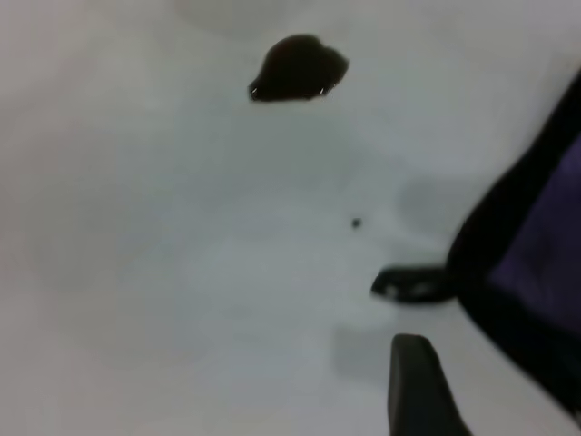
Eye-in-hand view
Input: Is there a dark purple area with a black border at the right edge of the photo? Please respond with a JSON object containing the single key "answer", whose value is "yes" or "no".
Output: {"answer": "yes"}
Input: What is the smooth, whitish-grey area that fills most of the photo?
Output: A flat, pale surface
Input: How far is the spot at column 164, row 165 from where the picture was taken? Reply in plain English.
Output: From the viewpoint of this photo, the spot at column 164, row 165 is 28.9 cm away.
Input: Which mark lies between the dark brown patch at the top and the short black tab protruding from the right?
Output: A tiny dark dot
